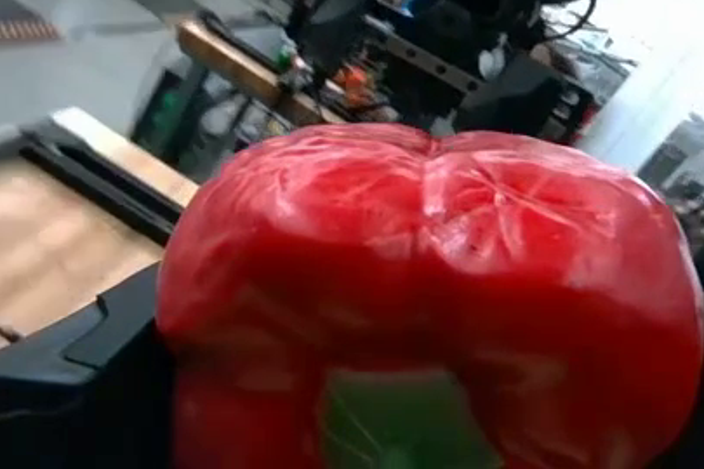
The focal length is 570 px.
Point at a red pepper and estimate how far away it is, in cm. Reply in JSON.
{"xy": [386, 251], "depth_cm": 6.4}
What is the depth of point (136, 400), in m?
0.064
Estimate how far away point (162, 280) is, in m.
0.073
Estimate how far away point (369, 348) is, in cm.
6.4
